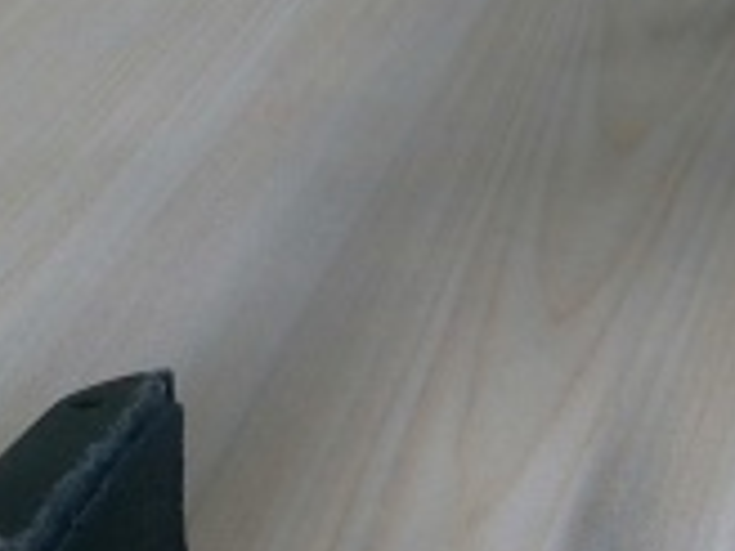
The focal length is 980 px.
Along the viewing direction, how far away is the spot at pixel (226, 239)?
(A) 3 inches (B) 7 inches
B
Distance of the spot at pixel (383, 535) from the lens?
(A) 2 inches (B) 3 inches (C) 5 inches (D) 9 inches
C
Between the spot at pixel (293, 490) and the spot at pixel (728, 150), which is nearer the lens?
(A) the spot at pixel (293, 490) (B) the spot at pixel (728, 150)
A
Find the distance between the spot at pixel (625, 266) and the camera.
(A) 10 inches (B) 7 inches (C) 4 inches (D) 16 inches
B
